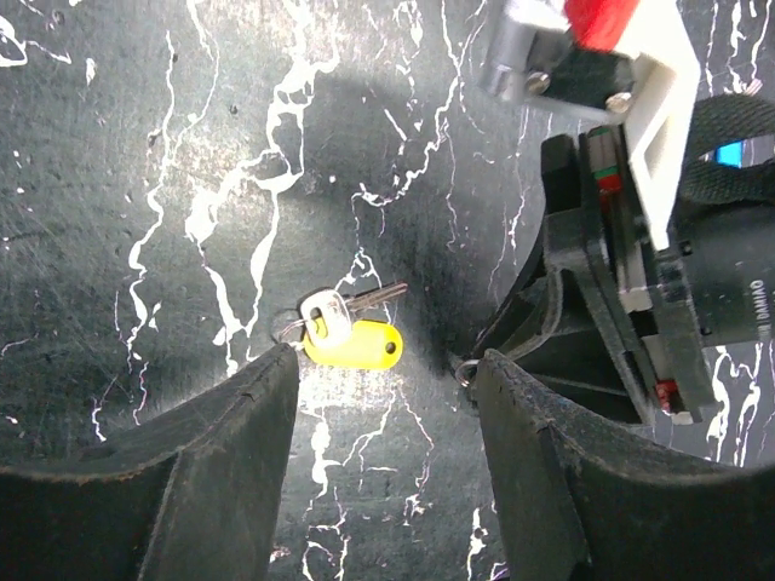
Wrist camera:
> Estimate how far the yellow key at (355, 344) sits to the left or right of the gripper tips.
1.5cm left
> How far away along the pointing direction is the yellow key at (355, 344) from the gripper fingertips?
5.4cm
